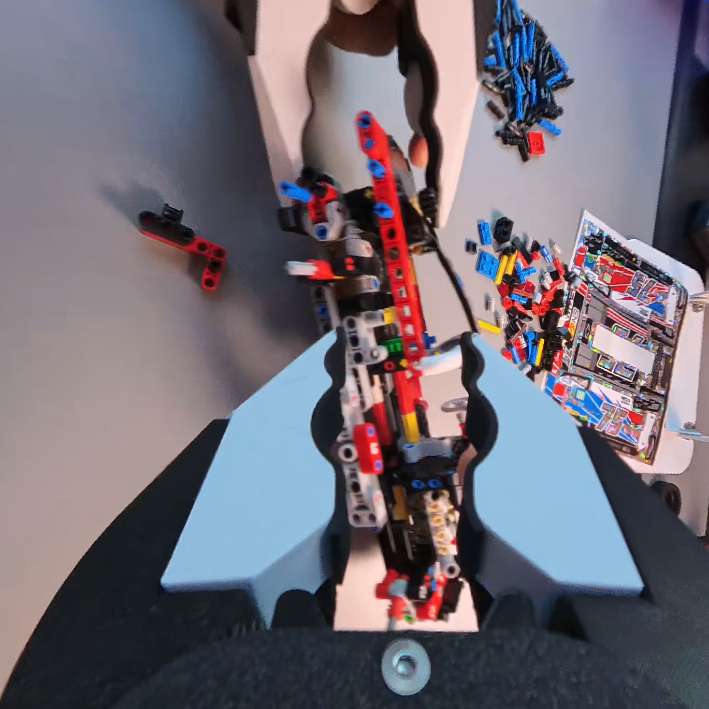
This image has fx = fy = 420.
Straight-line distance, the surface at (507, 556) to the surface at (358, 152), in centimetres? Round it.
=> 26 cm
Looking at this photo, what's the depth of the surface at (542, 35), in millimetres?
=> 333 mm
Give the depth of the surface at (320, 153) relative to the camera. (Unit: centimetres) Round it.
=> 26 cm
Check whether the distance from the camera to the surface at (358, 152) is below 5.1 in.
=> no
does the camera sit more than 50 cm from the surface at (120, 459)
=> no
